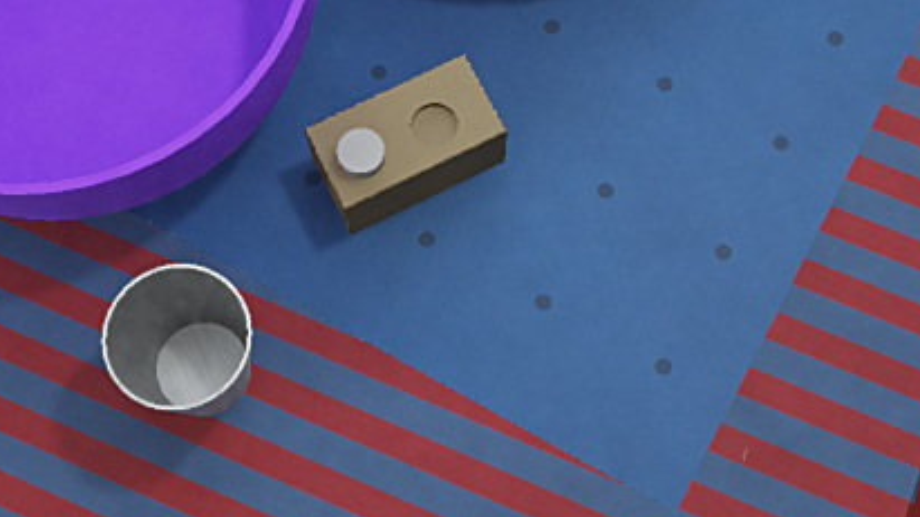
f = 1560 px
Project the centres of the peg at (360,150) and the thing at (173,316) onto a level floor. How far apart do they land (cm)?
9.4 centimetres
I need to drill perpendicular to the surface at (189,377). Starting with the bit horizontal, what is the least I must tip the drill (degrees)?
90 deg
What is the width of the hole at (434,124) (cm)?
1.8 centimetres
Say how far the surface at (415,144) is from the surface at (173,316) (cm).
10.9 centimetres
